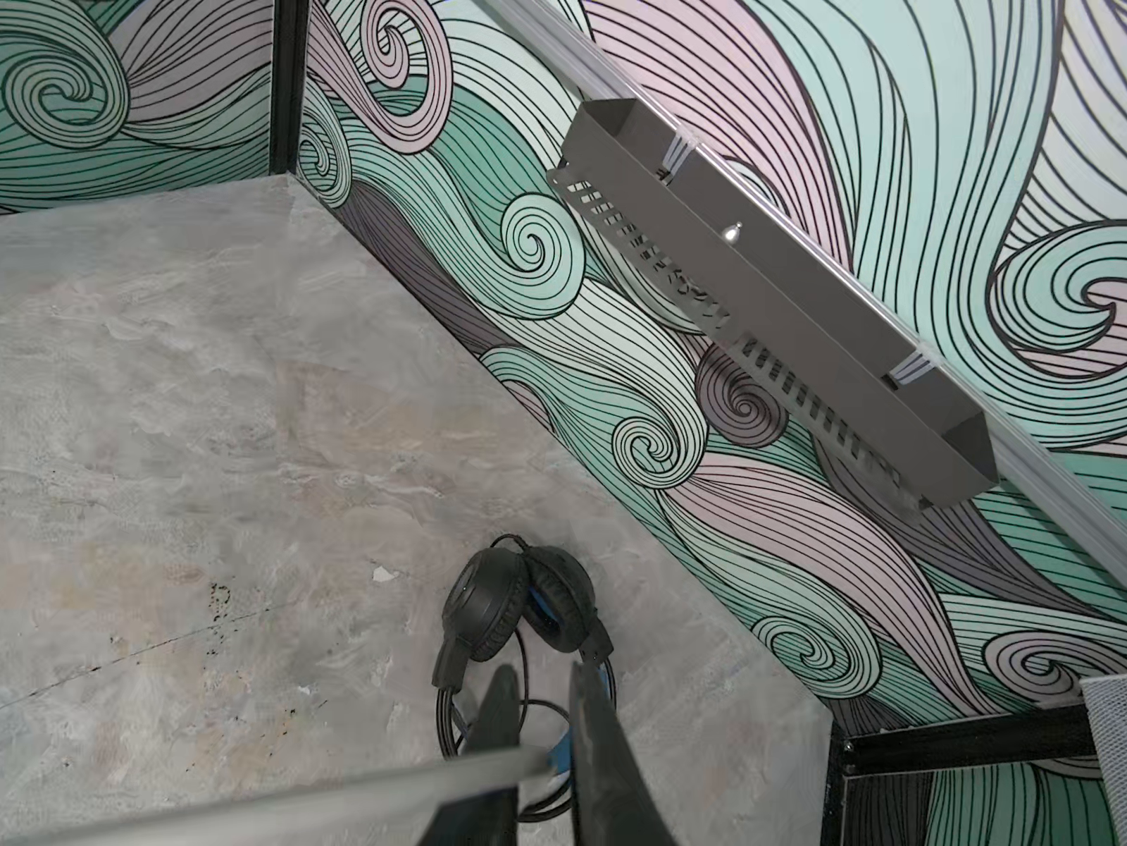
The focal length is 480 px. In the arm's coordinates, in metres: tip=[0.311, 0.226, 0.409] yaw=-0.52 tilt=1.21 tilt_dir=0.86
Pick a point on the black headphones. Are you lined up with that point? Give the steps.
Black headphones: at (507, 608)
Spot straight below the gripper: (309, 805)
Gap right in the picture ≈ 0.122 m
Gap up in the picture ≈ 0.132 m
Picture right, in the arm's axes = (cos(yaw), sin(yaw)) = (cos(-0.52), sin(-0.52)) = (0.868, -0.497)
Picture up, in the arm's axes = (-sin(yaw), cos(yaw)) = (0.497, 0.868)
Move = gap right × picture right + gap up × picture up = 0.122 × (0.868, -0.497) + 0.132 × (0.497, 0.868) = (0.171, 0.054) m
New position = tip + move = (0.311, 0.226) + (0.171, 0.054) = (0.482, 0.280) m
Distance to move = √(0.171² + 0.054²) = 0.179 m
Lined up (within 0.02 m)? 0.179 ≥ 0.02, so no
